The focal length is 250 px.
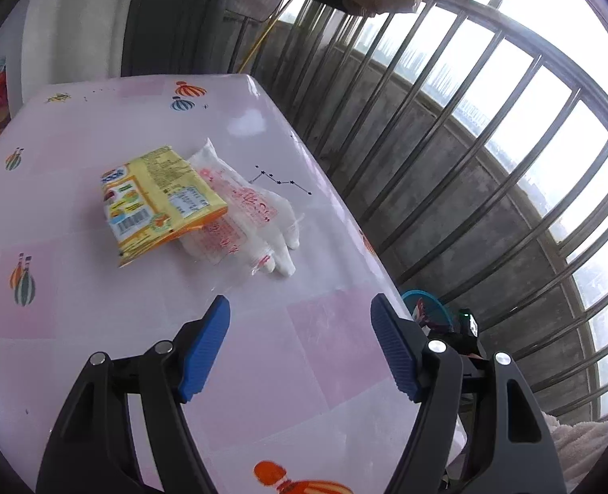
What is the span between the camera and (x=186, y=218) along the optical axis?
0.171 m

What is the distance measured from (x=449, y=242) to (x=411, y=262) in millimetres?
196

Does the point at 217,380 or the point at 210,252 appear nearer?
the point at 217,380

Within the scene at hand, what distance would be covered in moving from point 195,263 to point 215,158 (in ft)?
0.442

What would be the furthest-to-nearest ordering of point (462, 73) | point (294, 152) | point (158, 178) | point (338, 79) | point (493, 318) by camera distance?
point (338, 79) → point (493, 318) → point (462, 73) → point (294, 152) → point (158, 178)

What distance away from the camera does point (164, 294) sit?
0.566 feet

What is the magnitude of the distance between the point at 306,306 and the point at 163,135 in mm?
287

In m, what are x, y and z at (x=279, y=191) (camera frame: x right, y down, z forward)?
(-0.029, -0.067, 0.289)

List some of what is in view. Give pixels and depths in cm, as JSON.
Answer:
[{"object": "metal balcony railing", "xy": [465, 160], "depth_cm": 58.7}, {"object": "yellow snack wrapper", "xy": [160, 199], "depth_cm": 17.1}, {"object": "pink table", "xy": [100, 311], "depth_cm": 13.9}, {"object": "blue basket", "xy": [428, 303], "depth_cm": 65.5}]

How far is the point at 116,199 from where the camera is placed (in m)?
0.152

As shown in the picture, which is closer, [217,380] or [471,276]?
[217,380]

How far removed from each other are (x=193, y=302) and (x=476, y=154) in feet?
2.589

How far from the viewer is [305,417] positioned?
0.520 feet

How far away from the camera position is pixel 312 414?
16.2cm

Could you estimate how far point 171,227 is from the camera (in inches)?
6.40

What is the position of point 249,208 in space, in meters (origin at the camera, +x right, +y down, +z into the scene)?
(-0.050, -0.035, 0.218)

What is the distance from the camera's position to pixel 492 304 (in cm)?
61.4

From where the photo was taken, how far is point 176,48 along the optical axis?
543mm
